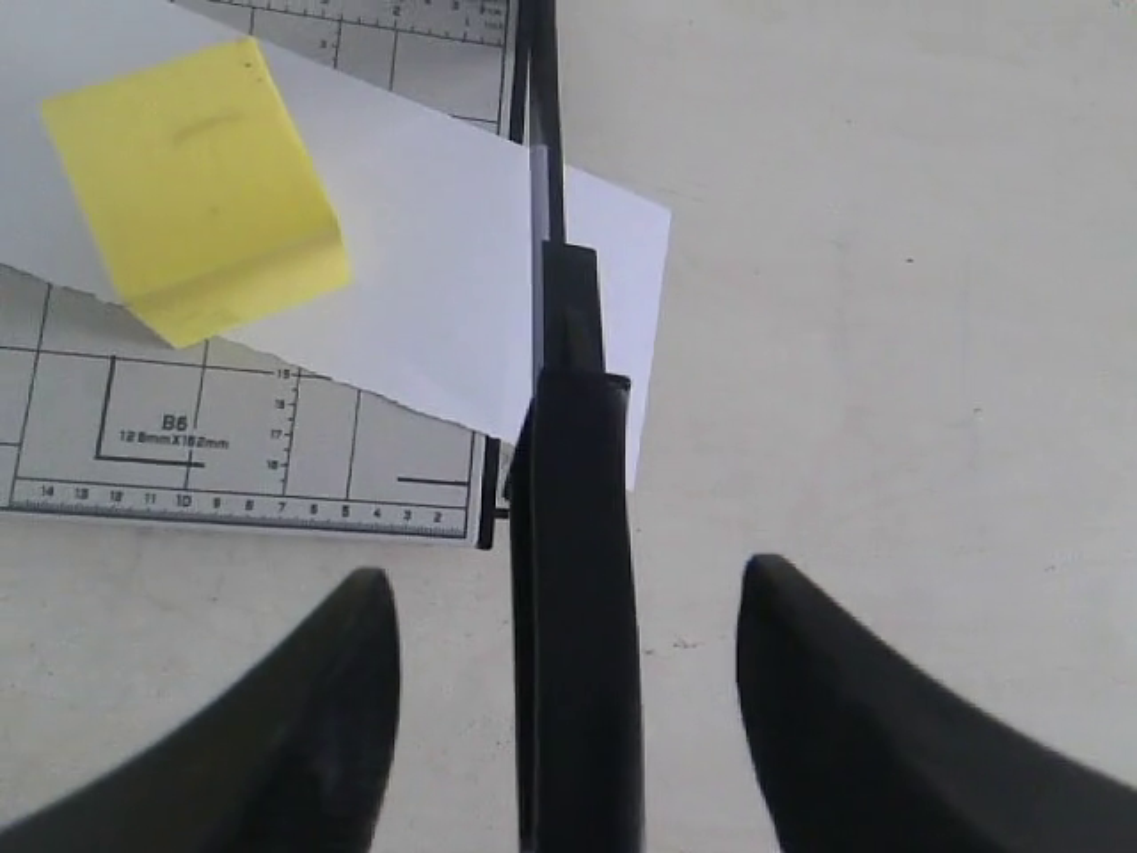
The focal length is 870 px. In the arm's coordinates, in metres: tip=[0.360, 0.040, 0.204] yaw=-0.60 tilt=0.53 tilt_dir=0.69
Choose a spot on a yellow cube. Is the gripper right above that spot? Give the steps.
Yellow cube: pixel (187, 164)
Where the gripper would land: (464, 564)
Gap right in the picture ≈ -0.086 m
Gap up in the picture ≈ 0.111 m
Picture right, in the arm's axes = (cos(yaw), sin(yaw)) = (cos(-0.60), sin(-0.60)) = (0.825, -0.565)
Picture up, in the arm's axes = (-sin(yaw), cos(yaw)) = (0.565, 0.825)
Move = gap right × picture right + gap up × picture up = -0.086 × (0.825, -0.565) + 0.111 × (0.565, 0.825) = (-0.008, 0.140) m
Target = tip + move = (0.360, 0.040) + (-0.008, 0.140) = (0.352, 0.180) m
Length of the move = √((-0.008)² + 0.140²) = 0.140 m
Lined up (within 0.02 m)? 0.140 ≥ 0.02, so no
